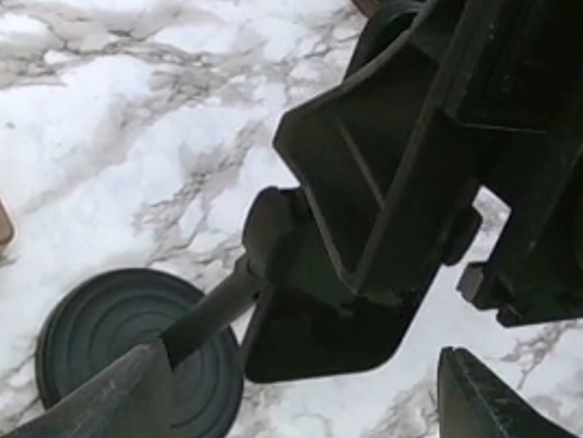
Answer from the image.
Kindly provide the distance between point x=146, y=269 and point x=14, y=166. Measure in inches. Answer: 3.6 in.
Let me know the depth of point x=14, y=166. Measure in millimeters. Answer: 477 mm.
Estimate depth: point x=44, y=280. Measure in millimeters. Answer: 456 mm.
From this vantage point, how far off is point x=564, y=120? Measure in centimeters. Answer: 18.7 cm.
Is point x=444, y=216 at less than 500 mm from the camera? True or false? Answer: True.
